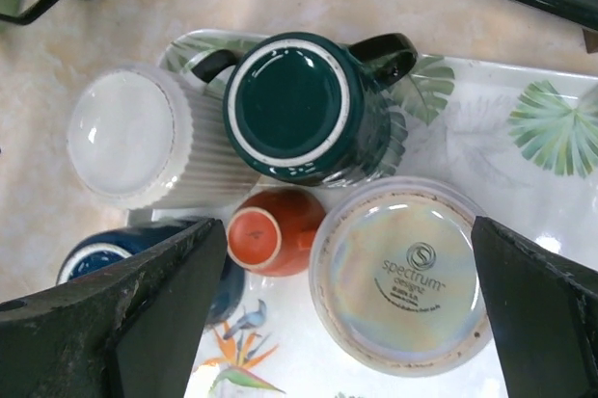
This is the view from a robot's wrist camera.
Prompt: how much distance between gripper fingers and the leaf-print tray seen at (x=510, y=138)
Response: It measures 17.5 cm.

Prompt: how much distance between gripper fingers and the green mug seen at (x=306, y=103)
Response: It measures 9.5 cm.

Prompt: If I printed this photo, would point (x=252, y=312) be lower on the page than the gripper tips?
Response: Yes.

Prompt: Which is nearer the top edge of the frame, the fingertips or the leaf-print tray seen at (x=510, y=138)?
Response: The leaf-print tray seen at (x=510, y=138) is nearer the top of the frame than the fingertips.

